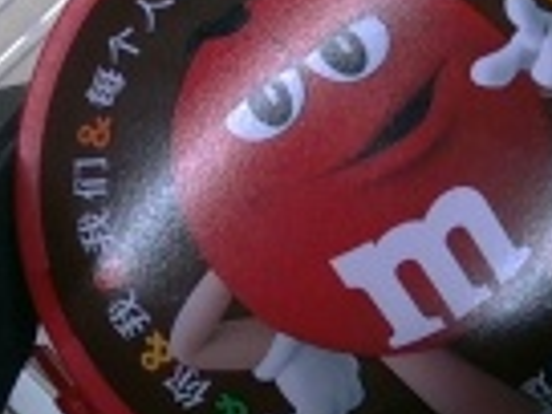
Prompt: How much distance lies between the round red candy tin @ (363, 188) and the point at (253, 26), point to point? No need to be exact.
Response: Roughly 0.02 meters.

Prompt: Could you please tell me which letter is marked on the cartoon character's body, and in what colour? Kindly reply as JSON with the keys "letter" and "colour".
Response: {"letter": "m", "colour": "white"}

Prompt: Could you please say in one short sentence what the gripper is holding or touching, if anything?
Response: No gripper can be clearly made out in this view, so I can't see it holding or touching anything.

Prompt: How far back from the lens is the round red candy tin @ (363, 188)? No need to be exact.
Response: Estimated at 0.08 meters.

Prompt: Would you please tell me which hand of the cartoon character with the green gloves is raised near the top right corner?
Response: The gloves are white, not green.

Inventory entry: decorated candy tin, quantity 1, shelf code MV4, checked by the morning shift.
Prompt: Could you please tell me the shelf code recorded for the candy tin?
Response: Shelf code MV4

Prompt: What is the direct line distance between the point at (87, 22) and the point at (298, 91)? No need to be exact.
Response: 0.02 meters or so.

